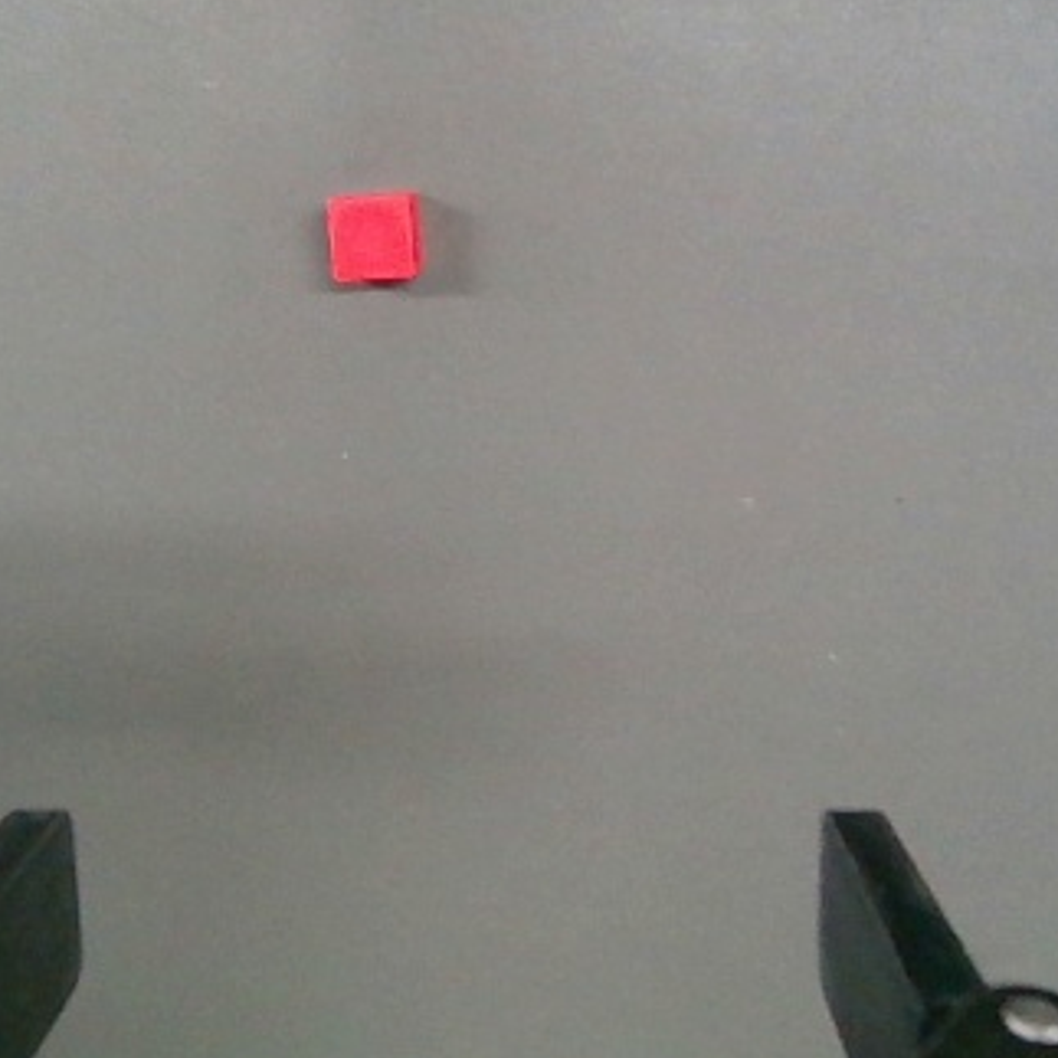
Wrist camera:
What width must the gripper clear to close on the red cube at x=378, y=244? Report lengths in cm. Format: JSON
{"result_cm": 4.2}
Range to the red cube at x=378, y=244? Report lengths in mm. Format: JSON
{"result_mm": 567}
